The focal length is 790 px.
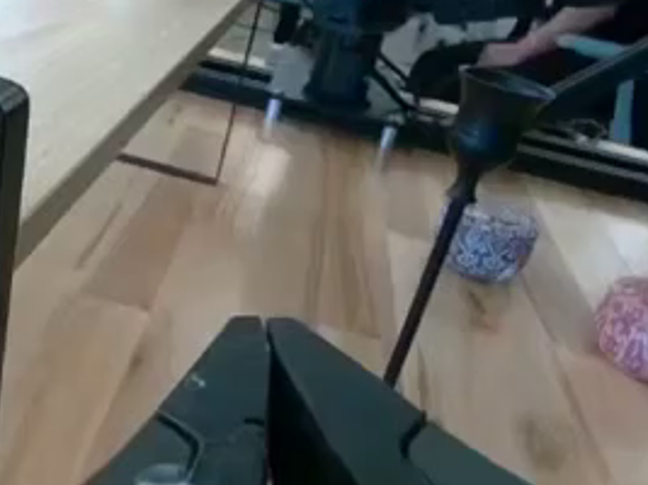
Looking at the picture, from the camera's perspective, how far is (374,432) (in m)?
0.074

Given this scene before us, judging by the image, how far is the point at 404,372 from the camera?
0.414 meters

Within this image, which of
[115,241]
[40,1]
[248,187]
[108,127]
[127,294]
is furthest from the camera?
[248,187]

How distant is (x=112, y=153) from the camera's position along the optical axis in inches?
8.57

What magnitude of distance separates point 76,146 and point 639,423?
0.349 metres

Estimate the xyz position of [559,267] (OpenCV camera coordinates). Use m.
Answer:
(0.162, 0.018, 0.587)

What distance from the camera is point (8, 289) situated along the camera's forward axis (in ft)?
0.467

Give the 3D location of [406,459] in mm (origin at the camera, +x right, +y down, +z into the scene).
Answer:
(7, 19, 69)

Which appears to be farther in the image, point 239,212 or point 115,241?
point 239,212

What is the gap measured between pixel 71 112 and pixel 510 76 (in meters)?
0.169

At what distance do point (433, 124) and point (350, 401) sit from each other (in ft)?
2.258

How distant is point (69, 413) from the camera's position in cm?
31.7

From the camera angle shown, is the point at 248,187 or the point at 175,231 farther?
the point at 248,187

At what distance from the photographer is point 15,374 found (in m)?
0.326

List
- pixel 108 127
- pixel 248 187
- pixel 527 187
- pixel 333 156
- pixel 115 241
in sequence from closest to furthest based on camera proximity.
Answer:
1. pixel 108 127
2. pixel 115 241
3. pixel 248 187
4. pixel 333 156
5. pixel 527 187

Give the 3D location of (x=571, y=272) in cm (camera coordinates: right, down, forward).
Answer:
(17.0, 2.1, 58.8)

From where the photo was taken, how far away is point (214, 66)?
76.2cm

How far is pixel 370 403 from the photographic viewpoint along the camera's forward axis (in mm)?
80

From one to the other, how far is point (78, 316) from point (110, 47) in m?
0.148

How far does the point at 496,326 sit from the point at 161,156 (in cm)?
26.5

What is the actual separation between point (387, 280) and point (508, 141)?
8.69 inches

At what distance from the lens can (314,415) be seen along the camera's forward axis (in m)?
0.078
